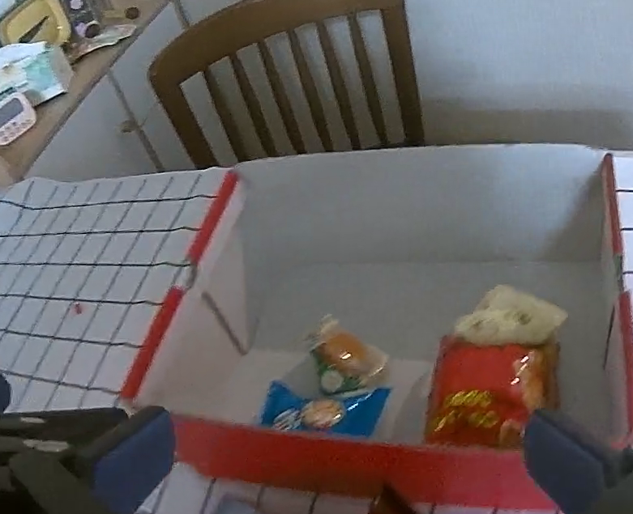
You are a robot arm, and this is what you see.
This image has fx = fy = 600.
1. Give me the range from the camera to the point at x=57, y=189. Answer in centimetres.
Maybe 74 centimetres.
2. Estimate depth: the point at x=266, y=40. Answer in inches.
40 inches or so.
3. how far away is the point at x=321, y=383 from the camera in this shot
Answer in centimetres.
Depth: 39 centimetres.
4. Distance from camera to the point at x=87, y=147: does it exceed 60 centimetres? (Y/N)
Y
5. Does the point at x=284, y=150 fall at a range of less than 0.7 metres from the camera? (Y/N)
N
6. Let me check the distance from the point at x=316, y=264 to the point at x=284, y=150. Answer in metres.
~0.66 metres
